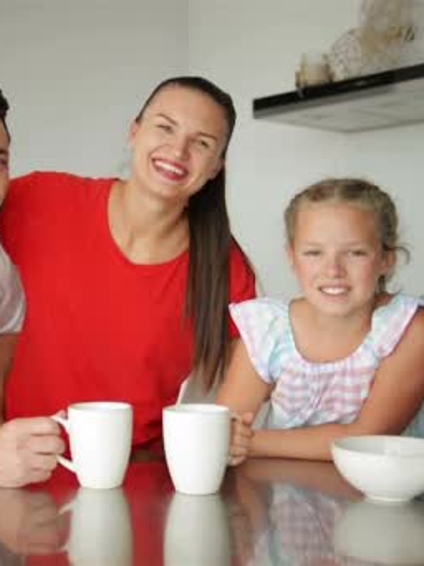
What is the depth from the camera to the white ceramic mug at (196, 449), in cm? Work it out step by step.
Edge pixels: (196, 403), (196, 495)
Real size parallel to the image plane ≈ 10.1 cm
Size in pixels = 495 - 403 = 92 px
Focal length ≈ 870 px
Distance = focal length × real size / size in pixels = 870 × 10.1 / 92 = 95.5 cm
